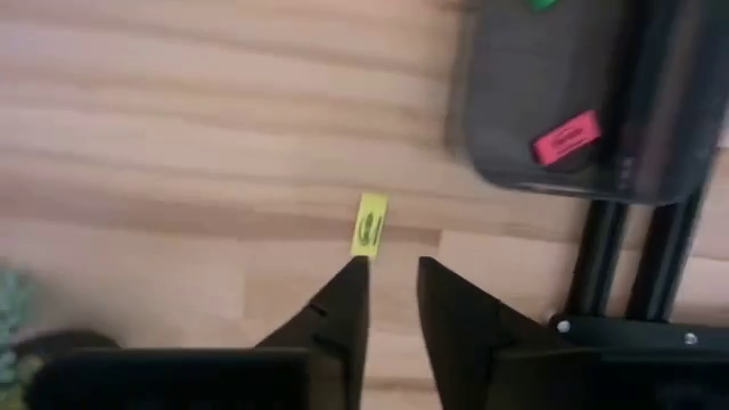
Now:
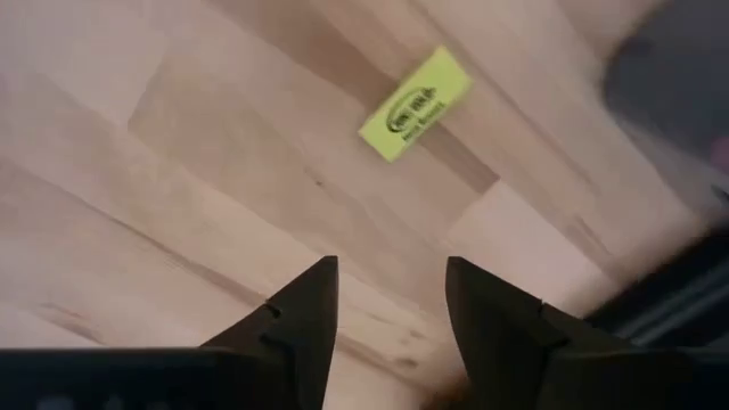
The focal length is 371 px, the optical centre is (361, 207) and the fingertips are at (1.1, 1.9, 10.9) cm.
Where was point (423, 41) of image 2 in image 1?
[352, 195]
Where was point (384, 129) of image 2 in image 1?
[360, 245]
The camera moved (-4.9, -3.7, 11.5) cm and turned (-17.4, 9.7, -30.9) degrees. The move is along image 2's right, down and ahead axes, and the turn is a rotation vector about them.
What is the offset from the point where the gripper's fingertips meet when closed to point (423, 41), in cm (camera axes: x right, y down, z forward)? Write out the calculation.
Match in image 1: (352, 195)
Lens distortion: small
Without the rotation = (352, 195) rotated by (17.4, -9.7, 30.9) degrees = (328, 61)
Parallax in x = 328 - 423 = -95 px
Pixels from centre = 328 - 361 = -33 px
Depth = (focal length × move right - pixels from centre × move ahead) / parallax = (371 × (-4.9) - (-33) × 11.5) / (-95) = (-1817.9 - (-379.5)) / (-95) = -1438.4 / (-95) = 15.1 cm
Right of the camera = (x - centre x) × depth / focal length = (423 - 361) × 15.1 / 371 = 2.5 cm
Down from the camera = (y - centre y) × depth / focal length = (41 - 207) × 15.1 / 371 = -6.8 cm
Offset = (right, down, depth) - fingertips = (2.5, -6.8, 15.1) - (1.1, 1.9, 10.9) = (1.4, -8.7, 4.2) cm
Between the fingers? no
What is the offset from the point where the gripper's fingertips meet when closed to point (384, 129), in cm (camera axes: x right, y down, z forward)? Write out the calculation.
Match in image 1: (360, 245)
Lens distortion: small
Without the rotation = (360, 245) rotated by (17.4, -9.7, 30.9) degrees = (309, 113)
Parallax in x = 309 - 384 = -75 px
Pixels from centre = 309 - 361 = -52 px
Depth = (focal length × move right - pixels from centre × move ahead) / parallax = (371 × (-4.9) - (-52) × 11.5) / (-75) = (-1817.9 - (-598)) / (-75) = -1219.9 / (-75) = 16.3 cm
Right of the camera = (x - centre x) × depth / focal length = (384 - 361) × 16.3 / 371 = 1.0 cm
Down from the camera = (y - centre y) × depth / focal length = (129 - 207) × 16.3 / 371 = -3.4 cm
Offset = (right, down, depth) - fingertips = (1.0, -3.4, 16.3) - (1.1, 1.9, 10.9) = (-0.1, -5.3, 5.4) cm
Between the fingers? no
